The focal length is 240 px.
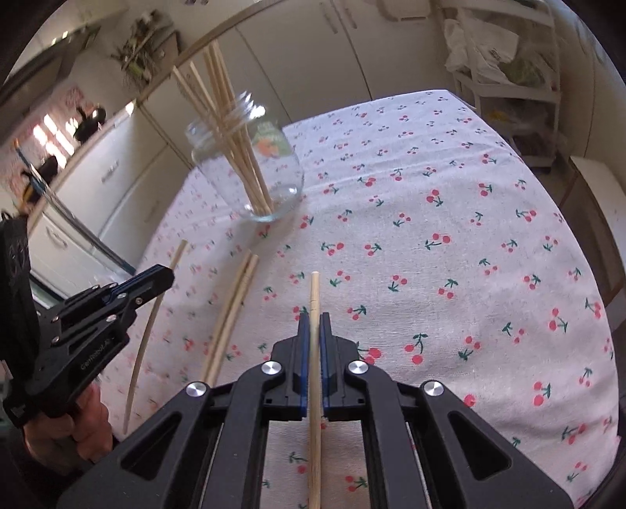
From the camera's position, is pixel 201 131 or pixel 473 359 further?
pixel 201 131

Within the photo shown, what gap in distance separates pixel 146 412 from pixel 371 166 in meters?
0.336

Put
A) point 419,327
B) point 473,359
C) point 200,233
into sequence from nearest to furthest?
1. point 473,359
2. point 419,327
3. point 200,233

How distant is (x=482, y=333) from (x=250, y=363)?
0.496 ft

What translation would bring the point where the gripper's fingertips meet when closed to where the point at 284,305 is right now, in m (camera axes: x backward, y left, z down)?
(-0.045, 0.024, -0.005)

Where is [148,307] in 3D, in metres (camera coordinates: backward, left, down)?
(-0.243, 0.206, 0.055)

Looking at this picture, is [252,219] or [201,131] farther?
[252,219]

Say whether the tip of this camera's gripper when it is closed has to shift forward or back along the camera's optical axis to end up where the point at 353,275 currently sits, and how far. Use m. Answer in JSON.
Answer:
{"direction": "forward", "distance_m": 0.036}

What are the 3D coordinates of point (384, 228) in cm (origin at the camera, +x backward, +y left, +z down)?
(-17.7, -5.3, -2.5)

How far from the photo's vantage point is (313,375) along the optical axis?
110mm

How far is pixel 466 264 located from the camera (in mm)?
133

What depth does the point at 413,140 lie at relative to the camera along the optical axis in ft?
0.722

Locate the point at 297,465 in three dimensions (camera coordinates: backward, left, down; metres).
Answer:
(-0.103, 0.010, 0.118)

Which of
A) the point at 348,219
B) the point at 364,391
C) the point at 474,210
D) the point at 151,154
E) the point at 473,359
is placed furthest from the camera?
the point at 151,154

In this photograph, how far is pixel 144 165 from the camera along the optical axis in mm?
984

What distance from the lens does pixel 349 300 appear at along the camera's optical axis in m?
0.156

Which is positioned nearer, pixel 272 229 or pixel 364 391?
pixel 364 391

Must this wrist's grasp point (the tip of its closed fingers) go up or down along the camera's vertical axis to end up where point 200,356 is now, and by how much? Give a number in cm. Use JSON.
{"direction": "down", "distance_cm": 4.3}

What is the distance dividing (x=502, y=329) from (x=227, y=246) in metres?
0.249

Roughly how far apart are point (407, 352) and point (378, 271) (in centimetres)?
5.8

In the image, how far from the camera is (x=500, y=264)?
0.121 m

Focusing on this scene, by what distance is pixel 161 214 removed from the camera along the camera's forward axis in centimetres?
112.0

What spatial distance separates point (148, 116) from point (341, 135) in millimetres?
1348

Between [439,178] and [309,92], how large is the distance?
891 mm

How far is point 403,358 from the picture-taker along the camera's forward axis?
0.120m

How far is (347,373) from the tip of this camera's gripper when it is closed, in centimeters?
5.5

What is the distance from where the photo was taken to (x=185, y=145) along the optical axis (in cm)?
113.4
